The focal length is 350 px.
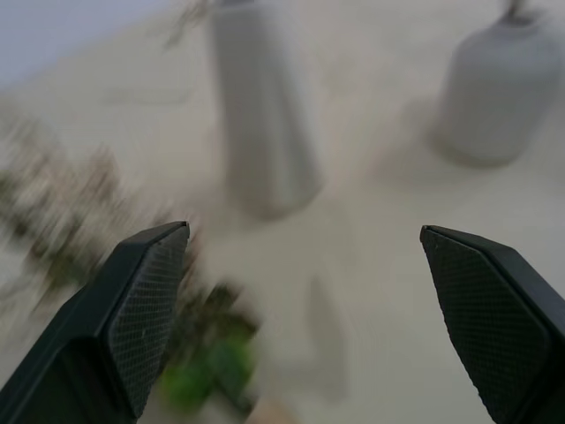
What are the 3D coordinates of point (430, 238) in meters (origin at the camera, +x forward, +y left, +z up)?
(0.097, -0.041, -0.007)

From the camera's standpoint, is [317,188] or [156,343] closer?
[156,343]

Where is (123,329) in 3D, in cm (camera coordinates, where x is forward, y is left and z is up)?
(6.1, 2.8, -2.1)

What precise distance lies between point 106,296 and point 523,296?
0.076 meters

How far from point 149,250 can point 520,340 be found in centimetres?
7.4

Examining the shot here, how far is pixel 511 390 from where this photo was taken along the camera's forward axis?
2.53 inches

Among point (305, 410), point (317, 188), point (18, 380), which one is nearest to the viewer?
point (18, 380)

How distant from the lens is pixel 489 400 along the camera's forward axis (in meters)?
0.069

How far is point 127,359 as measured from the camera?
63 millimetres

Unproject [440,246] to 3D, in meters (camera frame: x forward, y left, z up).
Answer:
(0.091, -0.042, -0.009)

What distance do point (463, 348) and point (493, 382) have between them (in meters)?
0.011

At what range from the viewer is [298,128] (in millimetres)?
239

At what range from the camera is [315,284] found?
8.98 inches

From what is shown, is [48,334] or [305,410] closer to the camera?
[48,334]

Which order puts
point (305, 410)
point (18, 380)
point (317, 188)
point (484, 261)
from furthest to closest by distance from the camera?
1. point (317, 188)
2. point (305, 410)
3. point (484, 261)
4. point (18, 380)

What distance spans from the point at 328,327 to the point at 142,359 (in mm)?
155

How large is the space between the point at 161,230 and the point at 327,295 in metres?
0.152

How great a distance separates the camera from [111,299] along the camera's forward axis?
0.062 m

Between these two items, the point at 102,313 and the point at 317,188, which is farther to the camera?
the point at 317,188

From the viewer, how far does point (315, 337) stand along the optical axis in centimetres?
20.5

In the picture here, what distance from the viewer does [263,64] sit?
0.663ft

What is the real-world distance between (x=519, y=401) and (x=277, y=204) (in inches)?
8.70

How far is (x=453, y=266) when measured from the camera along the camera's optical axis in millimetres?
85
